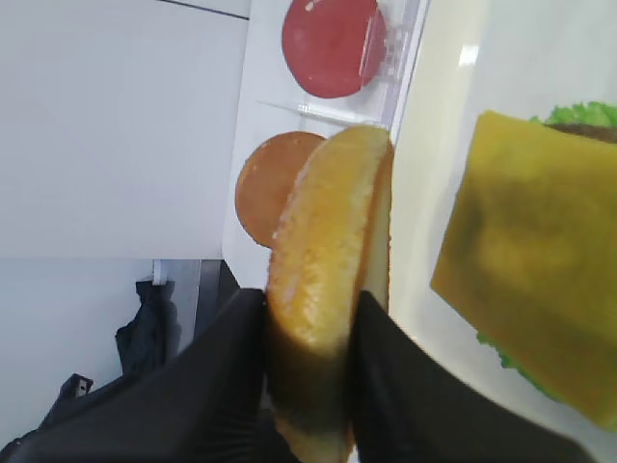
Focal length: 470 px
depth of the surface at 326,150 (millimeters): 119
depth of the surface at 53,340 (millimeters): 1368
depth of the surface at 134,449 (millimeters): 53
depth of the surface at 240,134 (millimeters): 746
